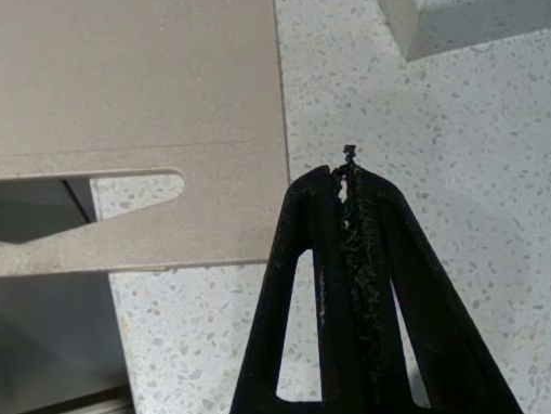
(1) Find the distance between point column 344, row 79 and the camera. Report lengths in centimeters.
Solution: 35.0
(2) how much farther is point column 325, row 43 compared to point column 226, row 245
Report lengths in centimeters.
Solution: 5.1
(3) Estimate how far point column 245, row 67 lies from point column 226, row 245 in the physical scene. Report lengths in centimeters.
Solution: 9.6
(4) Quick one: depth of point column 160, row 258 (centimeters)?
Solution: 30.6
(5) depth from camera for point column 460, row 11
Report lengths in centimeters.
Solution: 33.2
